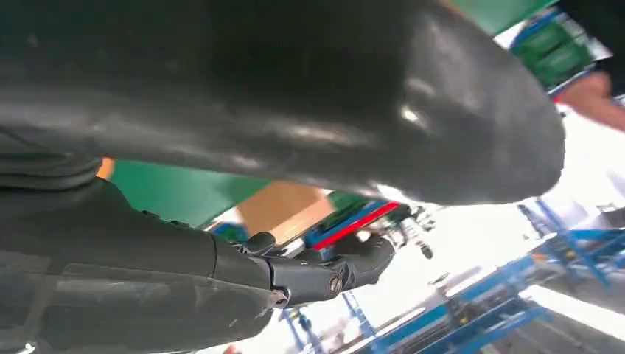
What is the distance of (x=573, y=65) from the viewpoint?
2.47m

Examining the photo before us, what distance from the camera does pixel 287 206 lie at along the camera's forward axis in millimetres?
812

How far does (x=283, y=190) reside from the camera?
2.696 feet
